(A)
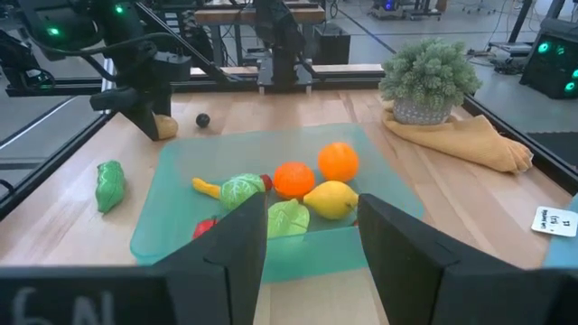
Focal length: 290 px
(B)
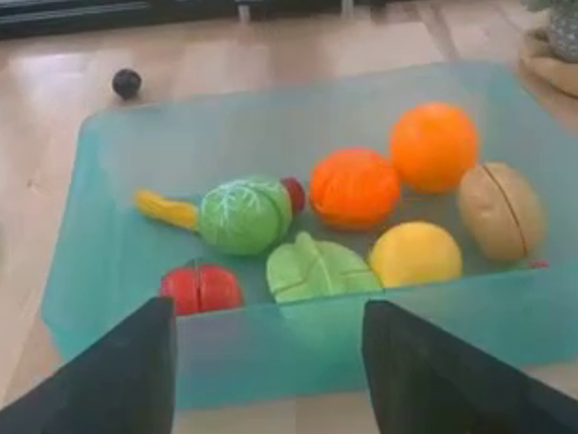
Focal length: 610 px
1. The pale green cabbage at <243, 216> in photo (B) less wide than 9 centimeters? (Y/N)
Y.
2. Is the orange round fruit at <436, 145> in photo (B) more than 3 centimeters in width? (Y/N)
Y.
